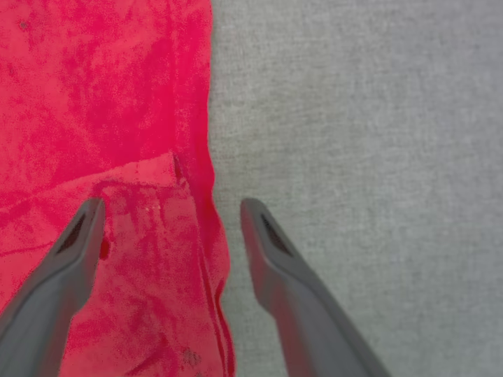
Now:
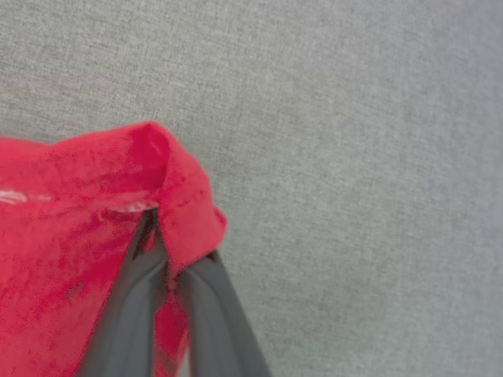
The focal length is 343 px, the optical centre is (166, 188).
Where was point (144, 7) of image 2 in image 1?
out of view
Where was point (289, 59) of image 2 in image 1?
out of view
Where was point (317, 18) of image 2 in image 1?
out of view
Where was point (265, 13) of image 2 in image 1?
out of view
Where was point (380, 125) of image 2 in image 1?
out of view
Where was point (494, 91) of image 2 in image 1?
out of view
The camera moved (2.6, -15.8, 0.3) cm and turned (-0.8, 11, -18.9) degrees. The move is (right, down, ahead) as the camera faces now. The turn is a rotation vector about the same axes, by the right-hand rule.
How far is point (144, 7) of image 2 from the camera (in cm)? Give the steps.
Same point in image 1: out of view, so can't triangulate
Depth by eye ≈ 15.7 cm
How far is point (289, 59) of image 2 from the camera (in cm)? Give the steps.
Same point in image 1: out of view, so can't triangulate
Depth by eye ≈ 16.7 cm
